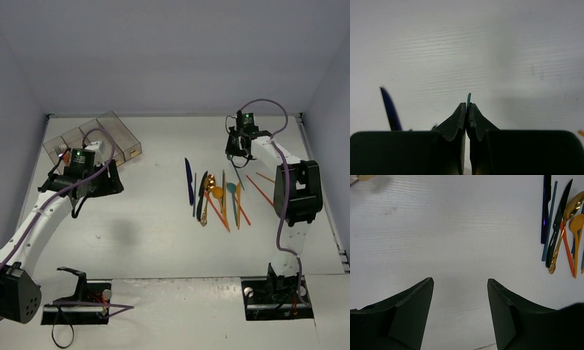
[INFO] range to the spot at [376, 115]: 255 mm
[INFO] depth reading for the spot at [416, 63]: 217 mm
[INFO] the spot at [538, 58] camera distance: 178 mm
[INFO] viewer distance to the spot at [445, 102]: 219 mm
[INFO] Euclidean distance the spot at [416, 63] to the spot at [376, 115]: 121 mm
[INFO] the spot at [442, 70] distance to camera: 210 mm
[INFO] estimated depth of the spot at [441, 77]: 213 mm
[INFO] distance from camera to the spot at [483, 105]: 206 mm
